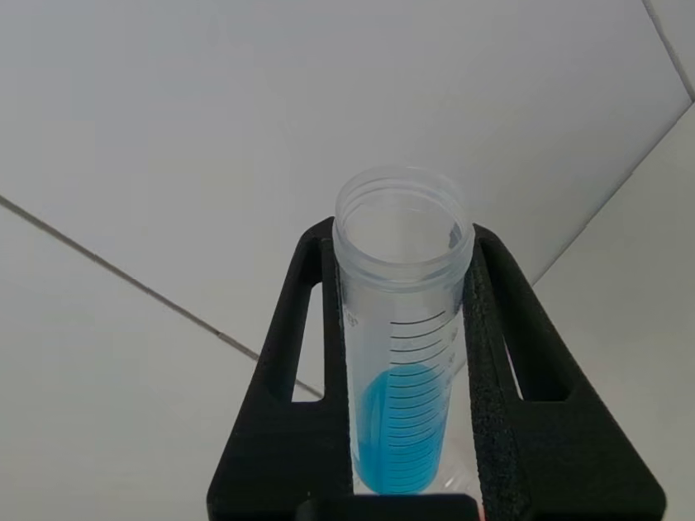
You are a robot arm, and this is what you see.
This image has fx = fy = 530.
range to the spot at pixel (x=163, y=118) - 12.4 inches
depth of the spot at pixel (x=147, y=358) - 14.4 inches
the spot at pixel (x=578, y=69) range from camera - 16.1 inches
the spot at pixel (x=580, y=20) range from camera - 15.4 inches
